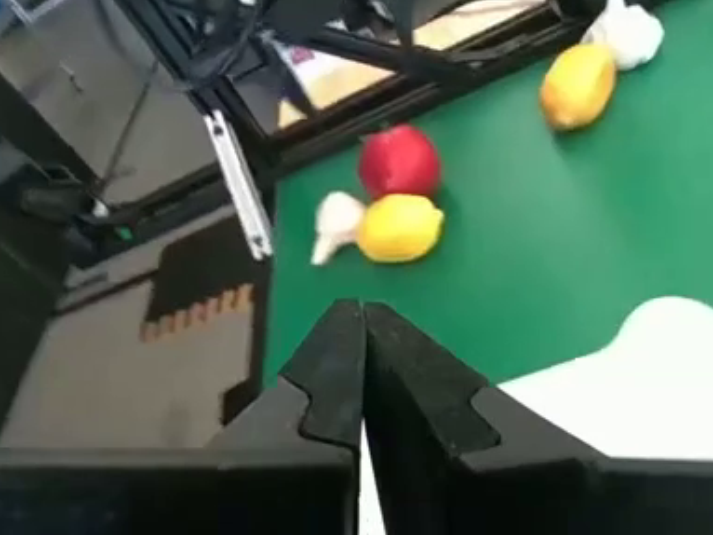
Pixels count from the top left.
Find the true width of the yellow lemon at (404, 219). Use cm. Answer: 6.1 centimeters
